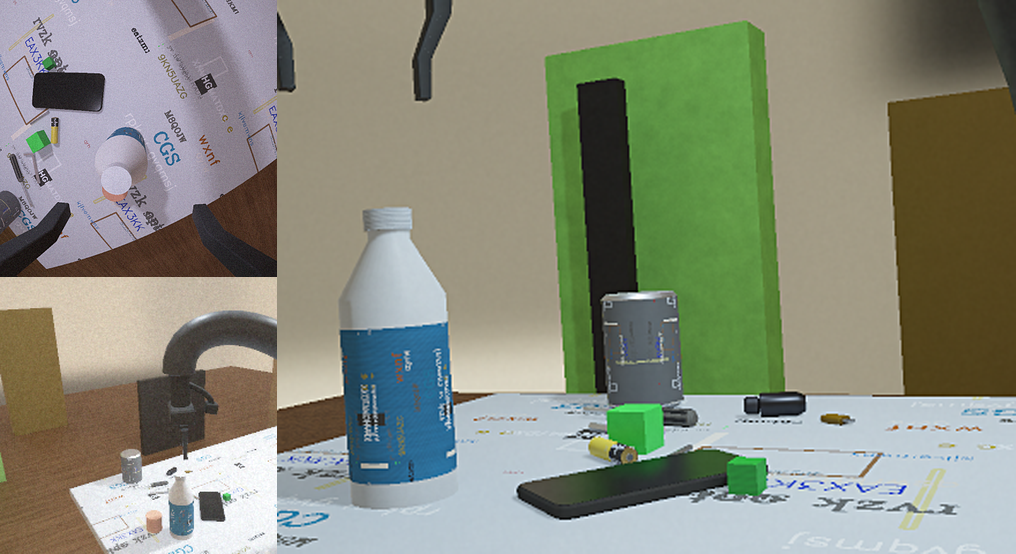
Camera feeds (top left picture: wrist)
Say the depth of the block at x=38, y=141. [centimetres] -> around 32.7 centimetres
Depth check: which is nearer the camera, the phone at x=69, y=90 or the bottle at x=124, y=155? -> the bottle
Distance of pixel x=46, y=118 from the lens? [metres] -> around 0.351 metres
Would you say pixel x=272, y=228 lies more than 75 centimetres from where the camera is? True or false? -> true
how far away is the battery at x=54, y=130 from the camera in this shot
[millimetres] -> around 342 millimetres
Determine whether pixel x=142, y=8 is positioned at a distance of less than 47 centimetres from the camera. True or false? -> true
